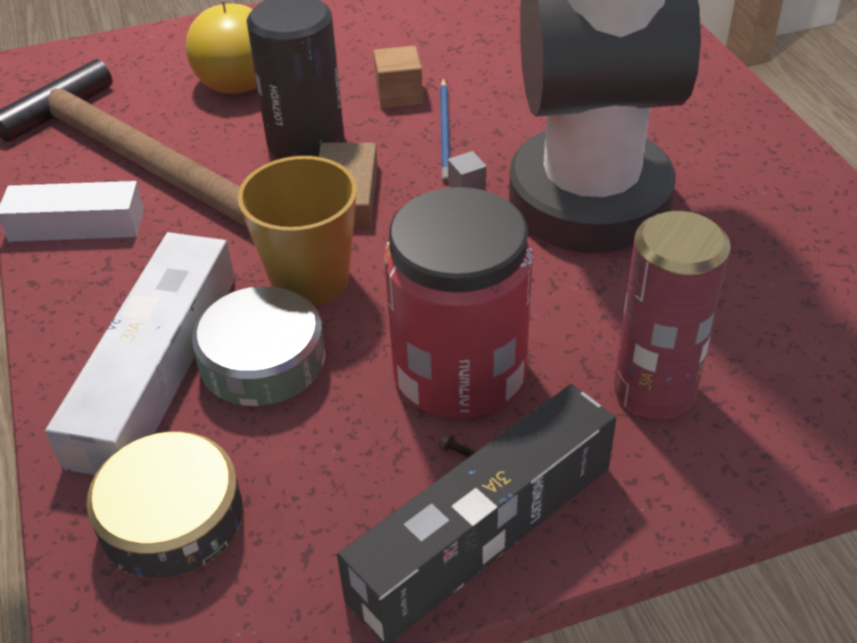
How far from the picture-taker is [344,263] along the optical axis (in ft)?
2.445

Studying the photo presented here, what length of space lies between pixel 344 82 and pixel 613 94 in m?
0.331

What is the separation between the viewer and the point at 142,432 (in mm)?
662

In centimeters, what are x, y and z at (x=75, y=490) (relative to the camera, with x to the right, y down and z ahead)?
(-21.7, 10.4, 65.1)

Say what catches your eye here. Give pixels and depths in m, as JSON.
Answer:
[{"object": "can", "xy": [296, 75], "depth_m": 0.816}, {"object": "bolt", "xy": [454, 446], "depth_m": 0.657}]

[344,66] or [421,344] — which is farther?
[344,66]

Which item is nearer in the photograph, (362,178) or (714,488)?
(714,488)

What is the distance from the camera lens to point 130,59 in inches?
39.57

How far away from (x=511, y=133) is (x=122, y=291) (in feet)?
1.146

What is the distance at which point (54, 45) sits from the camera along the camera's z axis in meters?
1.028

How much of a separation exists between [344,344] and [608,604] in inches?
9.90

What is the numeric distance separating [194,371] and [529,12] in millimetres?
334

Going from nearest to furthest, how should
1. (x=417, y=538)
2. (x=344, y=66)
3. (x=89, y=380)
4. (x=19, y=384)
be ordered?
1. (x=417, y=538)
2. (x=89, y=380)
3. (x=19, y=384)
4. (x=344, y=66)

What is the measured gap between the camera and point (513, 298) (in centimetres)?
61.9

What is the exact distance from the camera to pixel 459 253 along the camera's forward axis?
23.87 inches

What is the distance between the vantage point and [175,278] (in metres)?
0.727

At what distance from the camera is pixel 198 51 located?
912 millimetres

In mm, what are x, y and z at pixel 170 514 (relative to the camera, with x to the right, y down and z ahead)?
(-144, 108, 594)
